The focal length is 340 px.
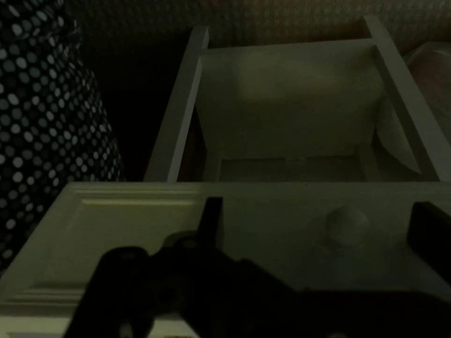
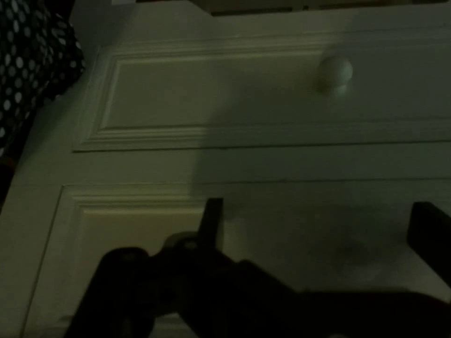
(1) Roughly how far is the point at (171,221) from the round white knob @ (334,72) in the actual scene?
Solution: They're about 119 mm apart.
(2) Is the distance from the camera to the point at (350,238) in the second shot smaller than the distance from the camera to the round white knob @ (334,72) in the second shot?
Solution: Yes.
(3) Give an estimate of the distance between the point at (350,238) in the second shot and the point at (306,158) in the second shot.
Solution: Best guess: 46 mm.
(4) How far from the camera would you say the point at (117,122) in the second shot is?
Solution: I'd say 208 mm.
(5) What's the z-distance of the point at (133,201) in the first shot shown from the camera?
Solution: That's 184 mm.
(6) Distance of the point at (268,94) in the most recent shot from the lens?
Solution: 199 mm or so.
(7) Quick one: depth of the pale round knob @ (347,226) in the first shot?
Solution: Its depth is about 155 mm.
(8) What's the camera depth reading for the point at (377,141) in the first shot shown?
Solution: 699 mm from the camera.
